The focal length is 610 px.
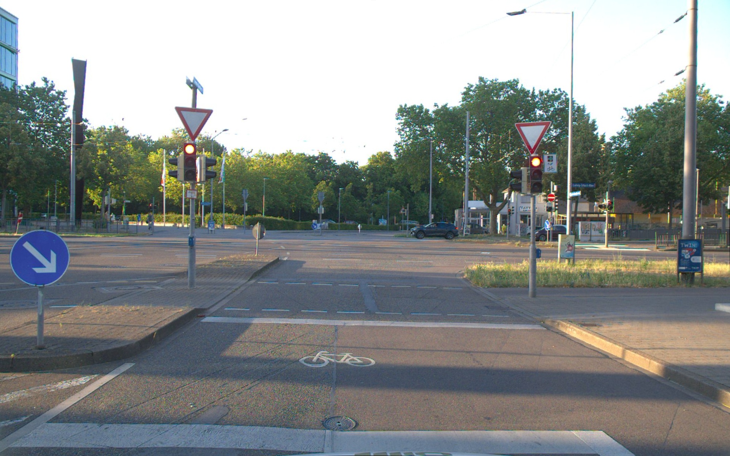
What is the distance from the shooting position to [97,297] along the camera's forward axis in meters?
12.3

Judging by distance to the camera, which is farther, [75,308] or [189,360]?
[75,308]

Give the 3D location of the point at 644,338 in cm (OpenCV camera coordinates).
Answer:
(368, 146, 824)

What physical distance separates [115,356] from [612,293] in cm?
1165

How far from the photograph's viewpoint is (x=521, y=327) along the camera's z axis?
9.99 metres

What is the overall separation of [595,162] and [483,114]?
1208 cm

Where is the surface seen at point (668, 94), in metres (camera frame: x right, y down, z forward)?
(35.04, -14.59, 72.19)

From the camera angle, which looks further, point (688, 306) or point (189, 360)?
point (688, 306)

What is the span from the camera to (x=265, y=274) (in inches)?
702

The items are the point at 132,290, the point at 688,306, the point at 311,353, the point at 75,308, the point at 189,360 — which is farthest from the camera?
the point at 132,290

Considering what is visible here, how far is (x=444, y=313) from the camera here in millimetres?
11426

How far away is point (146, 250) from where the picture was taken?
89.8 ft

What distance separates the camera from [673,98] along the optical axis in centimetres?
7209

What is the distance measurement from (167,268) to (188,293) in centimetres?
729

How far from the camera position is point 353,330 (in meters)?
9.23

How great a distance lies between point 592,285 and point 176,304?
10.9 metres

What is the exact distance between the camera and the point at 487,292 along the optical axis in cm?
1530

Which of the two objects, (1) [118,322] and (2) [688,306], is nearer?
(1) [118,322]

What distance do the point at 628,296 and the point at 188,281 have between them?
10.5 m

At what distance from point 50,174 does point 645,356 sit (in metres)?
73.7

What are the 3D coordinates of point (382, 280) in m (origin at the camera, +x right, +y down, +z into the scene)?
(0.33, 1.49, 17.02)

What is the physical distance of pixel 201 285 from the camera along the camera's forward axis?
47.6 ft

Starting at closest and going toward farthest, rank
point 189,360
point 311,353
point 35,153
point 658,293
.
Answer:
point 189,360
point 311,353
point 658,293
point 35,153
